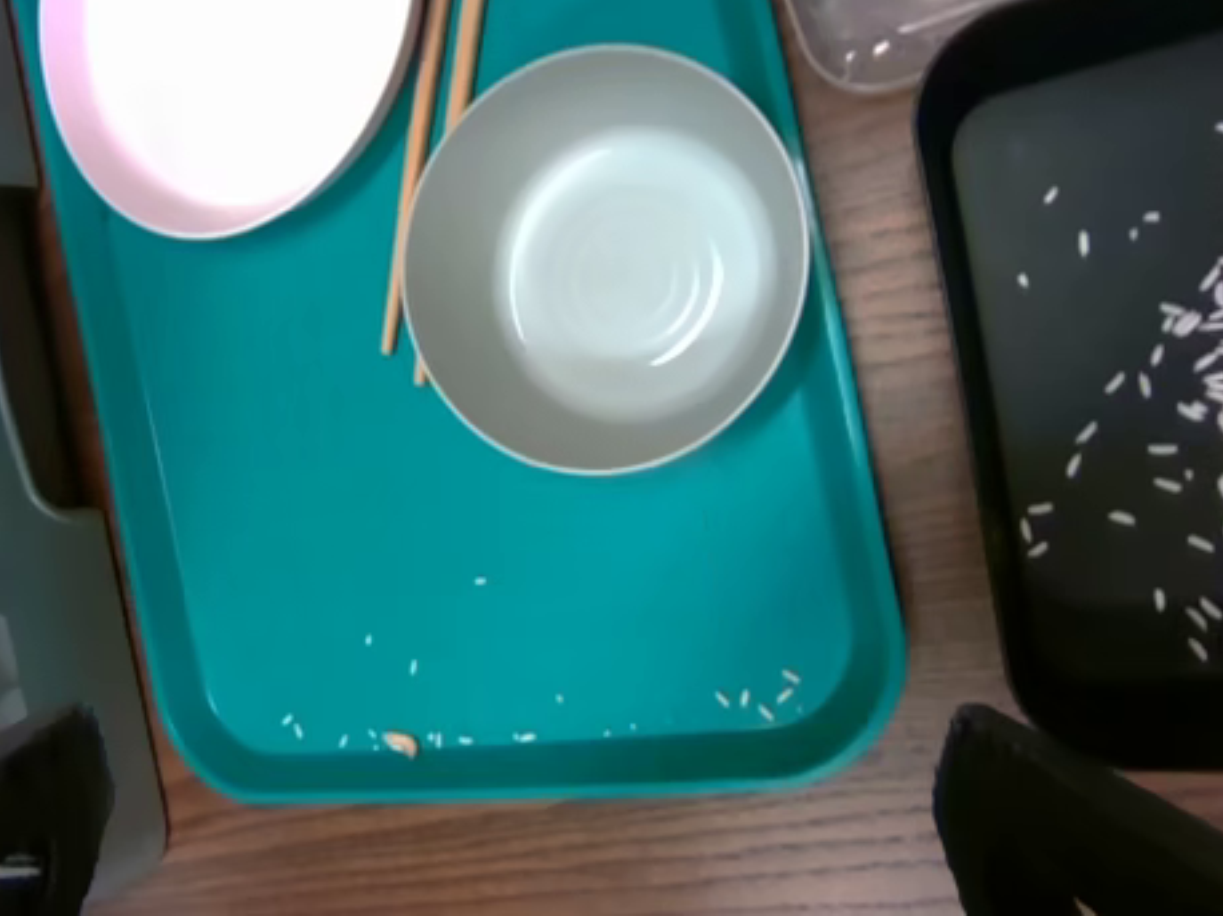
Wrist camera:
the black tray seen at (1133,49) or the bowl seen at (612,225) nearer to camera The black tray.
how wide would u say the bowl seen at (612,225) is 11.8 cm.
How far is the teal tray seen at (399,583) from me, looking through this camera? 33.2 cm.
